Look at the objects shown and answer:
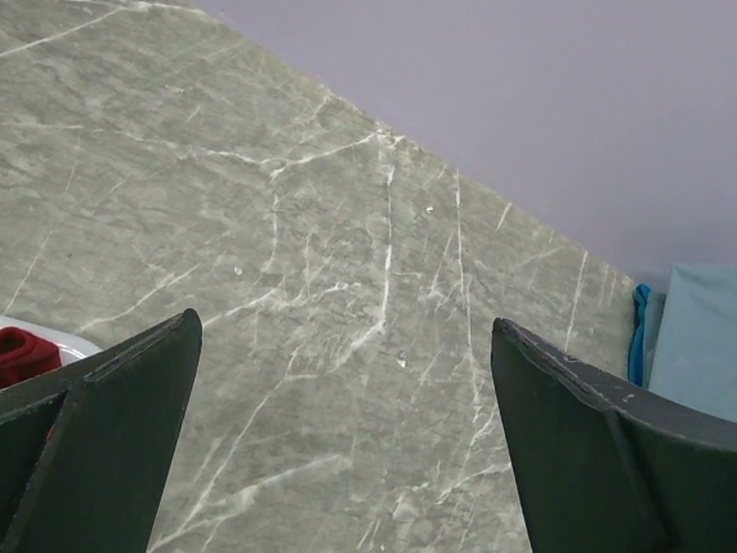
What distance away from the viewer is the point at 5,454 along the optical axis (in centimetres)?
7.0

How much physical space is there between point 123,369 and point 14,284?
311mm

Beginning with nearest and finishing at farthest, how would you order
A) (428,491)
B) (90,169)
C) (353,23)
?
(90,169)
(428,491)
(353,23)

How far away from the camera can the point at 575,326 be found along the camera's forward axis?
651 mm

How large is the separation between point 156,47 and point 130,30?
0.027m

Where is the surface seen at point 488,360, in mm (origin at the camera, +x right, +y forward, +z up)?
(130, 548, -90)

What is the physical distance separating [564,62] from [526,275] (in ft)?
0.828

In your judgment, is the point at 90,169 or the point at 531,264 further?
the point at 531,264

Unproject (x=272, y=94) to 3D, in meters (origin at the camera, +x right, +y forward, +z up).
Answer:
(-0.104, 0.539, 0.196)

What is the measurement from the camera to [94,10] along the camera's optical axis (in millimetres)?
465

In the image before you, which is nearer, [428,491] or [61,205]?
[61,205]

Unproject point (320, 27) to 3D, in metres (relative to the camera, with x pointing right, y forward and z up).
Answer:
(-0.052, 0.535, 0.267)

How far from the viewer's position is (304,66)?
57.7 cm

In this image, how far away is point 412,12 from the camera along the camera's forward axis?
0.503 meters

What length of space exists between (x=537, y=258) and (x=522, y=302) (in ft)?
0.277

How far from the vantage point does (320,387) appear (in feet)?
1.421

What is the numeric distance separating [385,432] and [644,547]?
39.2 centimetres

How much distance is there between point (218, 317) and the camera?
411 mm

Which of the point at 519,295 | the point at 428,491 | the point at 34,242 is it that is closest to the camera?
the point at 34,242

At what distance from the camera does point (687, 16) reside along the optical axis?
1.501 ft

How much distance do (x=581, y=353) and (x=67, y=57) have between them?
64.0 centimetres

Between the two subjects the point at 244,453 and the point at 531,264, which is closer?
the point at 244,453

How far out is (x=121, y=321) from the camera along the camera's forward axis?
37.1 cm
